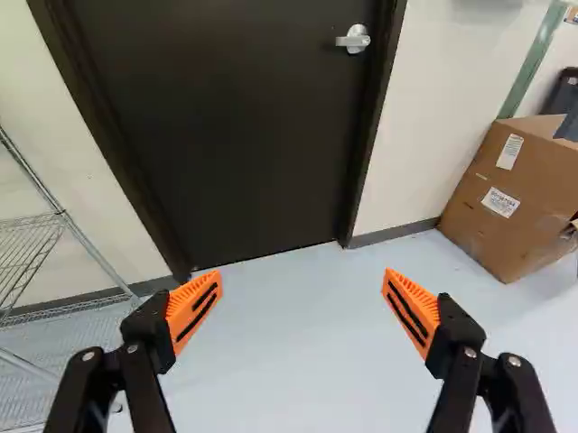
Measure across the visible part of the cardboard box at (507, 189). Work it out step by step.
Actual size ≈ 84.3 cm
Edges: (507, 119), (507, 282)
Size in pixels = 282 − 119 = 163 px
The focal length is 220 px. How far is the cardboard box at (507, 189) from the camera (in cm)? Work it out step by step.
Depth = focal length × actual size ÷ size in pixels = 220 × 84.3 ÷ 163 = 113.8 cm
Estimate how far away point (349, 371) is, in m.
0.843
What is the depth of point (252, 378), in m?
0.822
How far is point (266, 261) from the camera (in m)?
1.265
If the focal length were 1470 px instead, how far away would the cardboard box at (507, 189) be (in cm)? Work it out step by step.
Depth = focal length × actual size ÷ size in pixels = 1470 × 84.3 ÷ 163 = 760.3 cm
